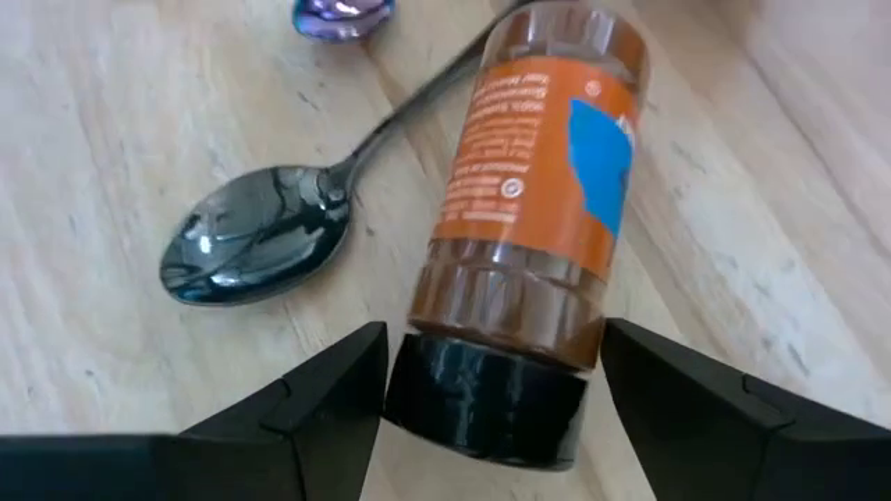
### camera view, up or down, to get the fingers pointed at the bottle at pixel (529, 221)
up

